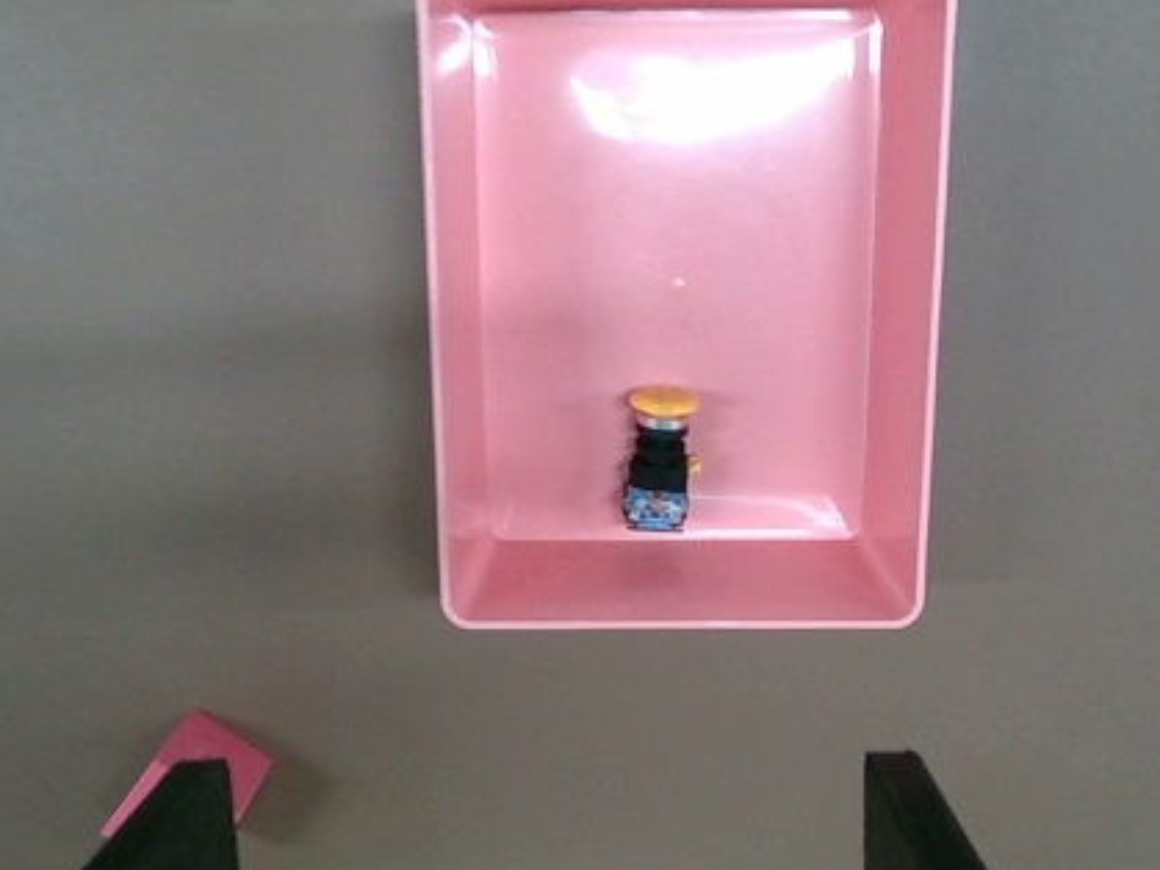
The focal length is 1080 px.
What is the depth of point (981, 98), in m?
0.577
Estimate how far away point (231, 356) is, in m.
0.614
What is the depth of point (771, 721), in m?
0.658
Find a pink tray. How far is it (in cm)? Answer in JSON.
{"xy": [685, 153], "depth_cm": 58.6}
